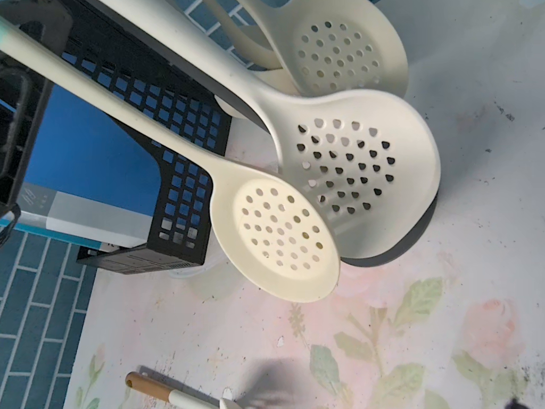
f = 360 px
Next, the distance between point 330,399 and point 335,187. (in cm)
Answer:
~20.8 centimeters
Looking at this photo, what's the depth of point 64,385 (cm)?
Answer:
~80.3 centimeters
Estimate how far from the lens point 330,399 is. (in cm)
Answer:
~33.6 centimeters
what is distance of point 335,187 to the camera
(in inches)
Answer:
~9.6 inches
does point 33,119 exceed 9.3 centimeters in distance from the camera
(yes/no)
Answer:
yes
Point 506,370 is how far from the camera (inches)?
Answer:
~9.5 inches
